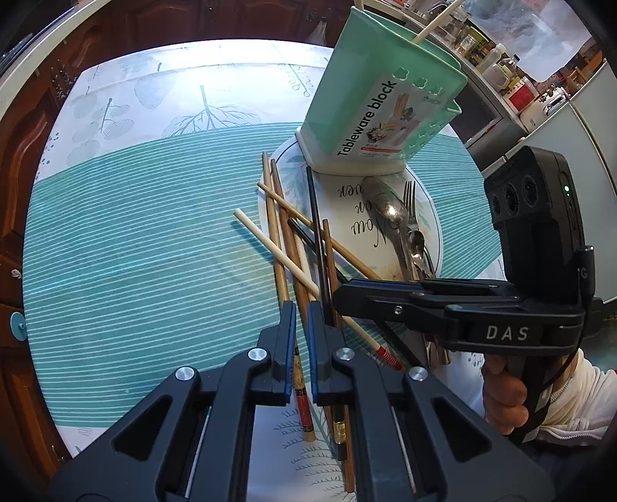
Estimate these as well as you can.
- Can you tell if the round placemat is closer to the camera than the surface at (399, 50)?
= no
